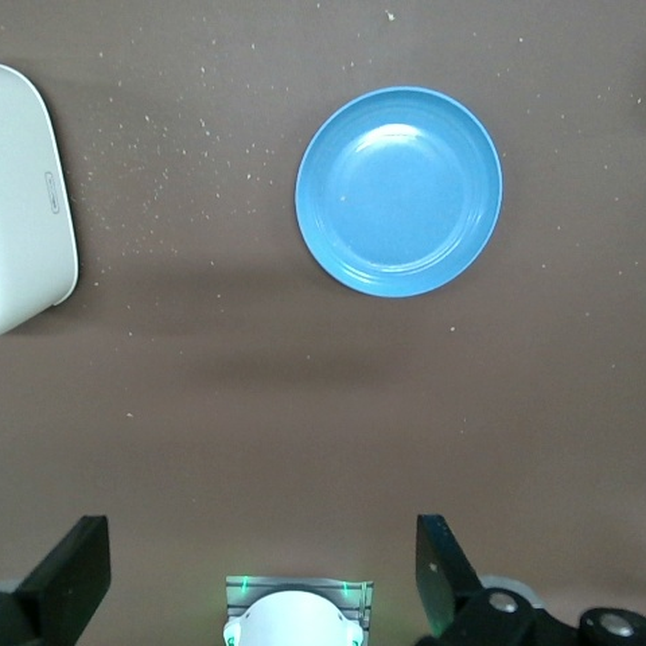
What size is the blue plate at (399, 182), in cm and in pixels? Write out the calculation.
True size ≈ 19.7 cm
Edges: (399, 88), (399, 296)
Apparent size = 296 - 88 = 208 px
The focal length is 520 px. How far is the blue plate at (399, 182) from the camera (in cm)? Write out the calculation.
Depth = focal length × true size / apparent size = 520 × 19.7 / 208 = 49.2 cm
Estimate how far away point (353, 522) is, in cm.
65.6
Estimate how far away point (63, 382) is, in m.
0.593
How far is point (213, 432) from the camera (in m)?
0.614
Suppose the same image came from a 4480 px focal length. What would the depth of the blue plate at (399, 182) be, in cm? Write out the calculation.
Depth = focal length × true size / apparent size = 4480 × 19.7 / 208 = 424.3 cm
